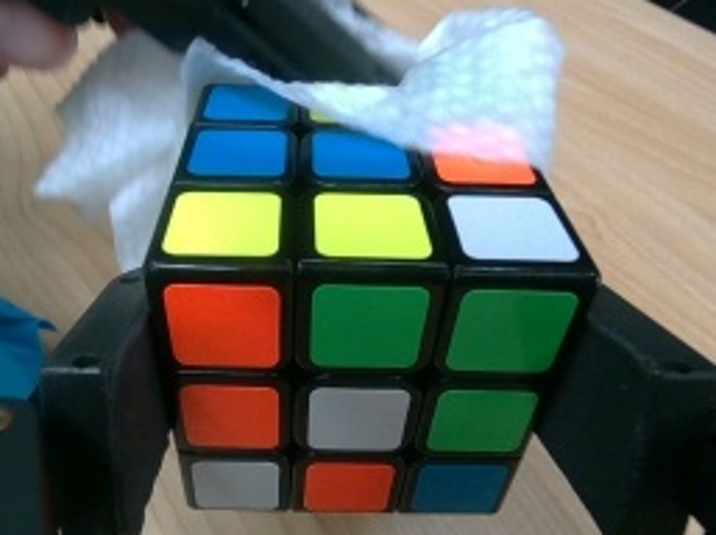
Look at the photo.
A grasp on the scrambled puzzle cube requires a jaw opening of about 5.8 centimetres.
